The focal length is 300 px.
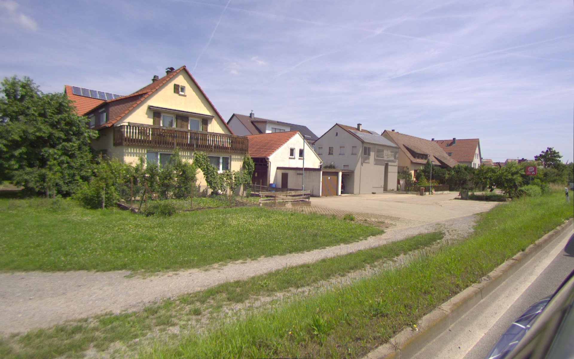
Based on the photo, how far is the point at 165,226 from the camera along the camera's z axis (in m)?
9.23

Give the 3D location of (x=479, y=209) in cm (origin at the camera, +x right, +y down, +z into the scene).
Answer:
(1271, 206, 1922)

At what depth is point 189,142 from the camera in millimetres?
22957

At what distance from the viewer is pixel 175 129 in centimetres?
1934

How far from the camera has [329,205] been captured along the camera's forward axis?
18.8 meters

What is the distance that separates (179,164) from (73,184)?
6.03 meters

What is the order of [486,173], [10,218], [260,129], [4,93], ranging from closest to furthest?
1. [10,218]
2. [4,93]
3. [486,173]
4. [260,129]

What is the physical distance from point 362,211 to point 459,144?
256ft

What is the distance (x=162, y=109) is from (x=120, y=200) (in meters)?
8.34

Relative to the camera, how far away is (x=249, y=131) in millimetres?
44650

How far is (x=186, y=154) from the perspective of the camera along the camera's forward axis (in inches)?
806

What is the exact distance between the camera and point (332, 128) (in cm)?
4543

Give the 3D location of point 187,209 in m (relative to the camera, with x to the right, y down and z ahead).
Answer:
(-4.20, 1.41, 13.06)

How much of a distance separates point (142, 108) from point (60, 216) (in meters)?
11.1

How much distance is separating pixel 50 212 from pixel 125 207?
278 cm

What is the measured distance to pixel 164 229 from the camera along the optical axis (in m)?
8.69

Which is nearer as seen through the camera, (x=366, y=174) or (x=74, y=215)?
(x=74, y=215)

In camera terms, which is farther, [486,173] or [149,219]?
[486,173]

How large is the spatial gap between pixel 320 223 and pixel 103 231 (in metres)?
6.73

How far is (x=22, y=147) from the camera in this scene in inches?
650

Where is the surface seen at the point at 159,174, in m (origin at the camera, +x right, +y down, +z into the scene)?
(-7.23, -0.08, 17.39)

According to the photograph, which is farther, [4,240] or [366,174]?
[366,174]

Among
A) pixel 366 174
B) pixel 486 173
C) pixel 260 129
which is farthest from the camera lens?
pixel 260 129
